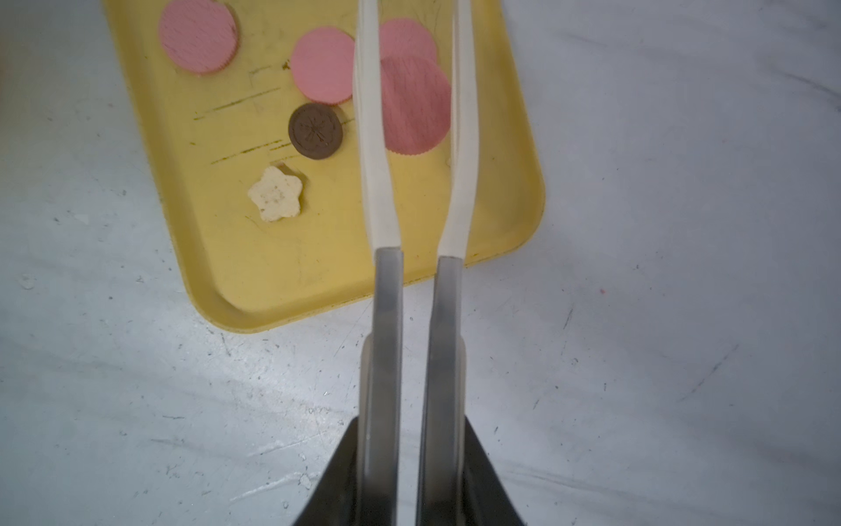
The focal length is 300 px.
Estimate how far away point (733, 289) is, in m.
0.21
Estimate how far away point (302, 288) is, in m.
0.18
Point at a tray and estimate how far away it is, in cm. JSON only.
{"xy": [264, 275], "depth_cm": 18.0}
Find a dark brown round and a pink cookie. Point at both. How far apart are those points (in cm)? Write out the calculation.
Dark brown round: at (316, 134), depth ≈ 17.5 cm
Pink cookie: at (197, 26), depth ≈ 17.0 cm
Difference in the image plane ≈ 8.9 cm
Depth difference = 17.5 - 17.0 = 0.5 cm
Total distance = √(difference in the image plane² + depth difference²) = √(8.9² + 0.5²) = 8.9 cm
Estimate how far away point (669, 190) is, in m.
0.20
